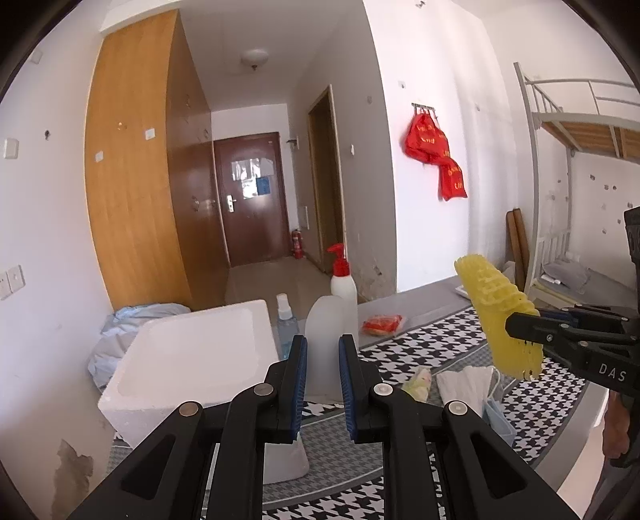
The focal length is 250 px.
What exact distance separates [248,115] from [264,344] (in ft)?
12.994

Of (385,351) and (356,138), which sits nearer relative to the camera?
(385,351)

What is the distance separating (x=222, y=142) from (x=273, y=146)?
2.613 ft

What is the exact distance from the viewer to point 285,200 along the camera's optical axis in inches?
143.88

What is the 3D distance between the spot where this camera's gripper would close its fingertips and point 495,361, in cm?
15.4

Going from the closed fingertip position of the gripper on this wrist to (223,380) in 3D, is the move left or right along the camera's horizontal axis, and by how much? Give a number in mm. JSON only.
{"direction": "left", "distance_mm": 78}

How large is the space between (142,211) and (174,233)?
0.768 feet

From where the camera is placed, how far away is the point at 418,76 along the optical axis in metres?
1.135

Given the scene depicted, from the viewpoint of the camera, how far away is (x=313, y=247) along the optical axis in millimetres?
3237

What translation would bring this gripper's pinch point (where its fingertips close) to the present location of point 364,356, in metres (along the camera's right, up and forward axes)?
(0.076, -0.105, 0.290)

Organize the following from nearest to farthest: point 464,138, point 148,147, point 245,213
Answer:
point 148,147 → point 464,138 → point 245,213

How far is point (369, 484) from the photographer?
0.197 meters

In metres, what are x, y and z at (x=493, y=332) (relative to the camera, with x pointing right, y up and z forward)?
(0.131, -0.041, 0.153)

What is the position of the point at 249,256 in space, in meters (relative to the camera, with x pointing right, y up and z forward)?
(-1.139, 0.344, 3.731)

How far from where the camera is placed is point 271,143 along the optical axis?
10.847 ft

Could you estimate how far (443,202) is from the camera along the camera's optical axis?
147.3 centimetres

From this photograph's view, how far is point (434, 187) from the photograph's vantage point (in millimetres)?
1416

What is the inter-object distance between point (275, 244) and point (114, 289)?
9.316 feet

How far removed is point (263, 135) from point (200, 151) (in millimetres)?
1560

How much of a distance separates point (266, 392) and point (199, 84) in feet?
9.932

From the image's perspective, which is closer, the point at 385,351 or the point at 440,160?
the point at 385,351

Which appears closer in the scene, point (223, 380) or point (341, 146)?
point (223, 380)

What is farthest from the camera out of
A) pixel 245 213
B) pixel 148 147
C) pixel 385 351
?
pixel 245 213

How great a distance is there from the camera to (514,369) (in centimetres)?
14.2

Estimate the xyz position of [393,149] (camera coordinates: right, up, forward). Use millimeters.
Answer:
(416, 753, 1259)

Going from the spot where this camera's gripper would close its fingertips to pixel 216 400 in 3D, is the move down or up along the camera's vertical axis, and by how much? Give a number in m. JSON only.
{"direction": "down", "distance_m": 0.053}

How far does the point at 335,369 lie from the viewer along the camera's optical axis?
0.113m
